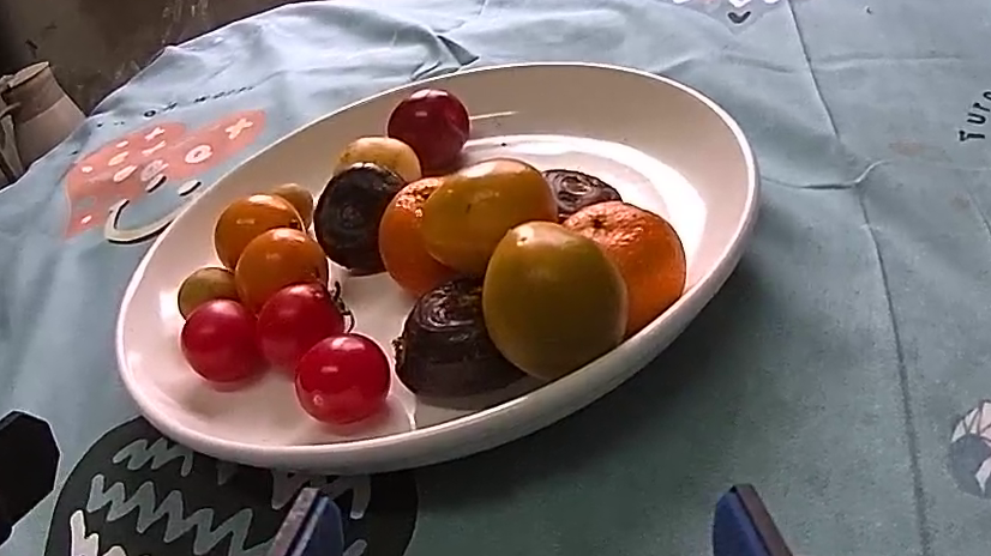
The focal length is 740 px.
Operator: Does a band rising from the image's bottom edge touch the small orange fruit at x=646, y=248 before it touches the red tomato at x=346, y=372?
Robot: no
Operator: If the box drawn around the small orange fruit at x=646, y=248 is expanded until it covers the red tomato at x=346, y=372 too, which vertical edge of the box stays where it was, the right or left one?
Robot: right
Operator: If the left and right halves of the photo were swapped, would the red tomato at x=346, y=372 end up in the right half?
Robot: yes
Operator: Swinging the camera to the left, is the white plate at x=665, y=145 lost from view later or earlier than the middle of the current shot?
Robot: earlier
